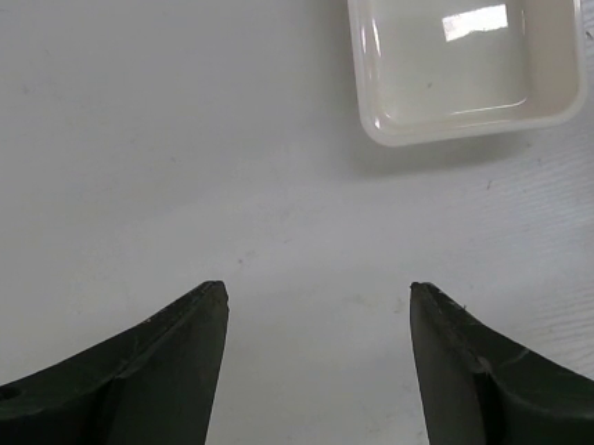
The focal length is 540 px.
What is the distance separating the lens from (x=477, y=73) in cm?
28.6

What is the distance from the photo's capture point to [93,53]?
325mm

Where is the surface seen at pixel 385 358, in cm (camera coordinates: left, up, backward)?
(-5.3, -8.1, -31.6)

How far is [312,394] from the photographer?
32.7 centimetres

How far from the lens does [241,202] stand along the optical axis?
1.050 ft

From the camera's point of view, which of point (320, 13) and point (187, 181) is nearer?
point (320, 13)

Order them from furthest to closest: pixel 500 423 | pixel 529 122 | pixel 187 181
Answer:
pixel 187 181
pixel 529 122
pixel 500 423

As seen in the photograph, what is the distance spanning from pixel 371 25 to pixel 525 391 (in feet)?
0.840

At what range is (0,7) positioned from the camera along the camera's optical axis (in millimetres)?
332

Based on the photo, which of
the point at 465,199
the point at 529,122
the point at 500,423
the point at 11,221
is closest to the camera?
the point at 500,423

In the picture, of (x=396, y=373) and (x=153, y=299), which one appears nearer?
(x=396, y=373)

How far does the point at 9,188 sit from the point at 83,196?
4.9 cm

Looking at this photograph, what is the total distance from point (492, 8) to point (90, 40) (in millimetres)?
227

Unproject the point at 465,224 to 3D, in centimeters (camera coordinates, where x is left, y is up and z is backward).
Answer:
(-9.5, -0.1, -29.8)

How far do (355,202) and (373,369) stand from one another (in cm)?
10.0

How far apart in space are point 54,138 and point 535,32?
0.280 meters

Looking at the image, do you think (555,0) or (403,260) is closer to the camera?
(555,0)

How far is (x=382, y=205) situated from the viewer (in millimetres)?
305

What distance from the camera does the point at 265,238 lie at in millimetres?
320

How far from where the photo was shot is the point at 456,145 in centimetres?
29.4

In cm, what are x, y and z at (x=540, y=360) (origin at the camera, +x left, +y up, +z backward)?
(-4.1, -2.3, -8.7)

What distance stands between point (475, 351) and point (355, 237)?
220mm

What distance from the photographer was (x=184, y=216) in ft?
1.074
